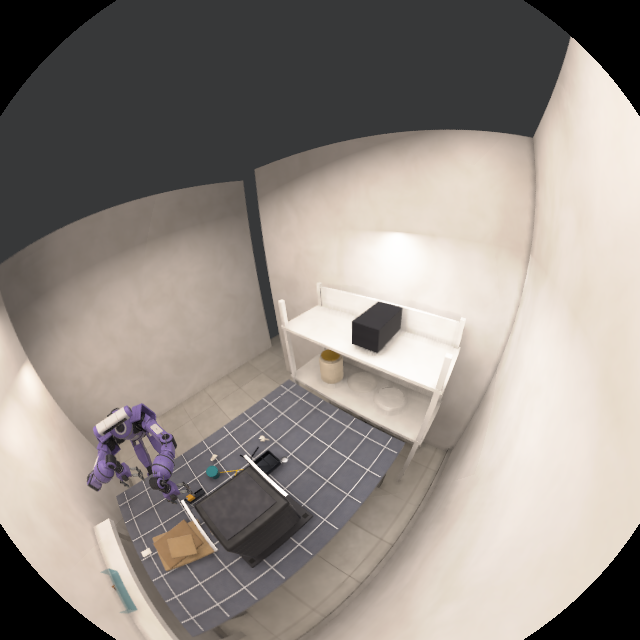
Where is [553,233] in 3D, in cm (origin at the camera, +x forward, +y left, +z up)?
(45.4, -81.6, 30.2)

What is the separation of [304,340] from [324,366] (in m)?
0.812

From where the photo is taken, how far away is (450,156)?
88.3 cm

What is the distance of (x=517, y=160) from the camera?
2.103 feet

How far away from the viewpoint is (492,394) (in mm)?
1034

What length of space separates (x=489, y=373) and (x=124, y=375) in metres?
3.501

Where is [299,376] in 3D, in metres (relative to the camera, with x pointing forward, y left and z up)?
(1.915, 0.176, -0.485)

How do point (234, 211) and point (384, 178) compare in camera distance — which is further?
point (234, 211)

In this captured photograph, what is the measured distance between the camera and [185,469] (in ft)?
3.700

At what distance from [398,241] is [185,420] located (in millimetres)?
2967

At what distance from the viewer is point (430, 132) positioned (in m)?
0.875

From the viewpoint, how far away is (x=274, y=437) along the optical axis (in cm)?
140.7

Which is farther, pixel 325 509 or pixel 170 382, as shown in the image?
pixel 170 382

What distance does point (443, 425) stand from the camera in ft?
5.479

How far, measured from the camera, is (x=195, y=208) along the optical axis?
6.979ft

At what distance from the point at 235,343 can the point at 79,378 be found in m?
2.212

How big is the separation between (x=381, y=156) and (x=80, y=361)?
3.309 m

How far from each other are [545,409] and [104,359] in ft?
10.536

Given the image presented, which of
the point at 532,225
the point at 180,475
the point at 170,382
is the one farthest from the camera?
the point at 170,382

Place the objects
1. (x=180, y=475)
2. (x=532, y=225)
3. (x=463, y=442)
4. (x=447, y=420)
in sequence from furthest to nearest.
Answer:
(x=447, y=420)
(x=463, y=442)
(x=180, y=475)
(x=532, y=225)

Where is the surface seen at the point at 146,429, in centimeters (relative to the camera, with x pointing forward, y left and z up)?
(112.1, 118.9, -75.0)

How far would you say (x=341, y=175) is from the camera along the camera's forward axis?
1385 mm

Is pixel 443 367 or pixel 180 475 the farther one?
pixel 180 475
